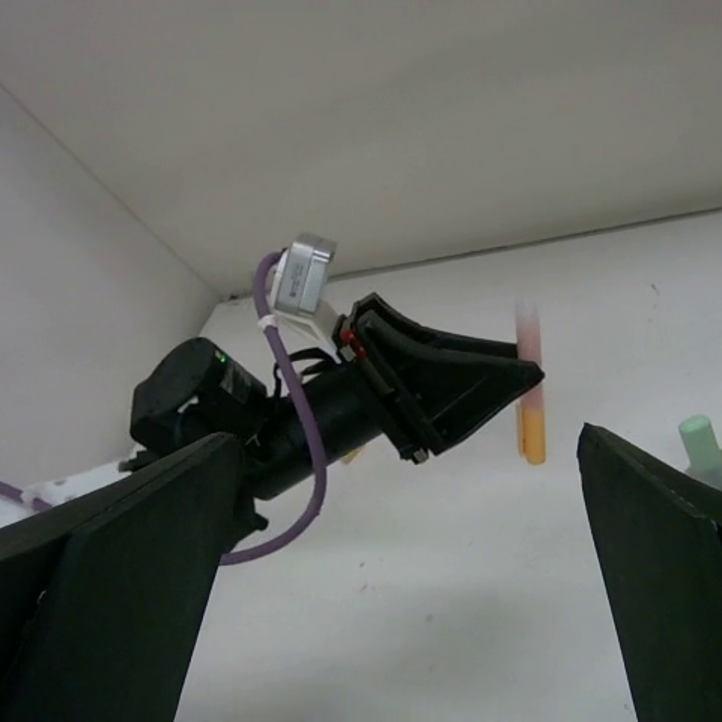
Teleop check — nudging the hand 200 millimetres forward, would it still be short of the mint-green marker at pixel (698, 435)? No
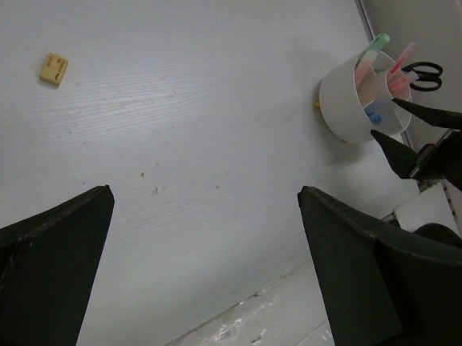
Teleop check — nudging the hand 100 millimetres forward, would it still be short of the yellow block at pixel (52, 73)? Yes
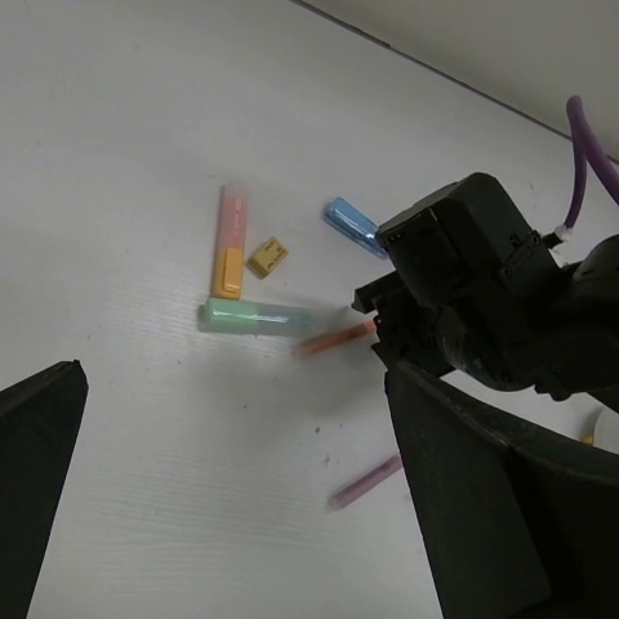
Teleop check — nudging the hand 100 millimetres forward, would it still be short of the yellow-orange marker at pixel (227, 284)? Yes
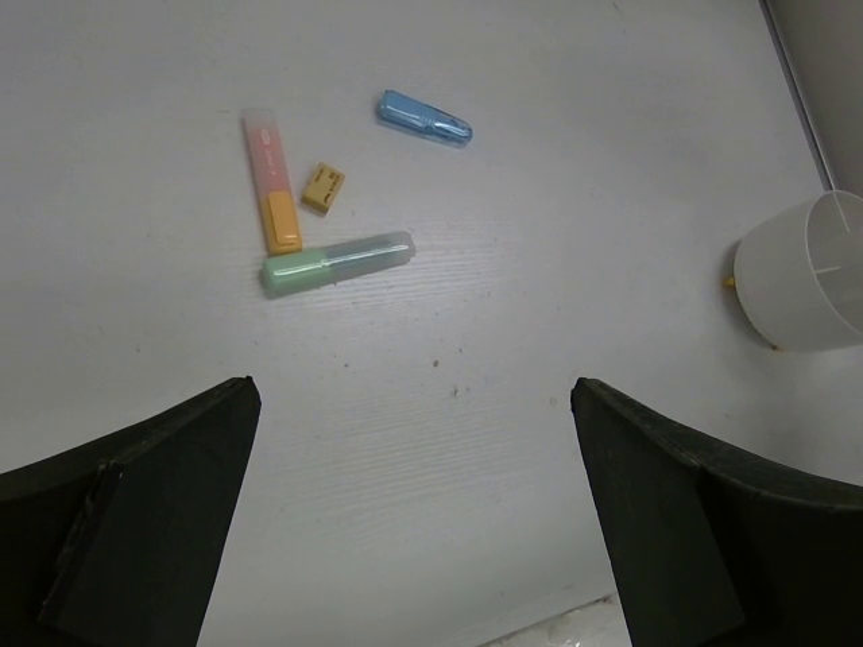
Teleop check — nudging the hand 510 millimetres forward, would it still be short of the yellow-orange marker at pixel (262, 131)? No
